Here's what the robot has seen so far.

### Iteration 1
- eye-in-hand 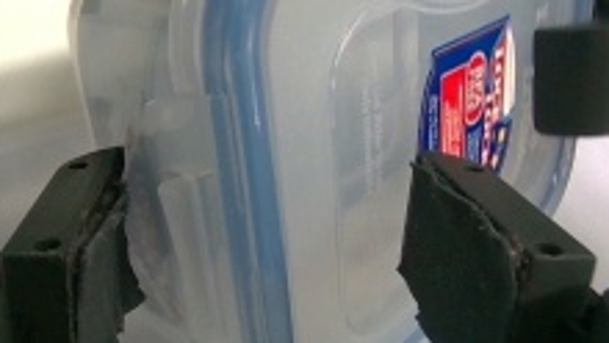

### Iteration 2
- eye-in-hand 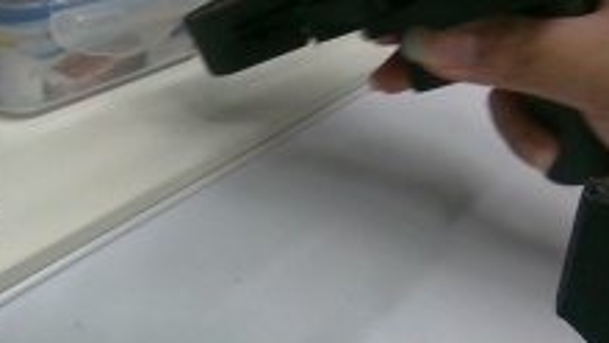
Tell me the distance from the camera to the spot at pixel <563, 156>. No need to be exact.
22 centimetres
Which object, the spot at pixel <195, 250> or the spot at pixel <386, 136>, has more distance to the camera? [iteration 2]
the spot at pixel <386, 136>
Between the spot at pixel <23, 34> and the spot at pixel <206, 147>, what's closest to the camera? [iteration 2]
the spot at pixel <23, 34>
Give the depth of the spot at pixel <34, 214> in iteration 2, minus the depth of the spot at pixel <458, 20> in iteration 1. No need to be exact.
7 centimetres
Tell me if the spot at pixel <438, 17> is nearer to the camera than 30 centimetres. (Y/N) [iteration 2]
Y
